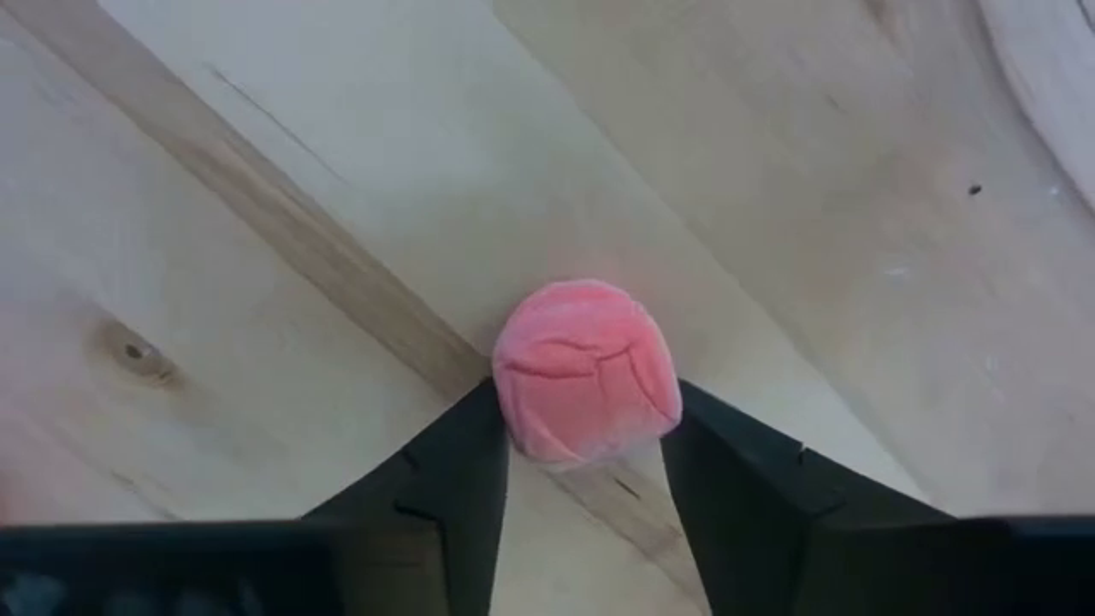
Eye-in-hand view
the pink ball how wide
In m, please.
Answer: about 0.027 m
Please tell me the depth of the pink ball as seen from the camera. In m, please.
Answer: about 0.085 m
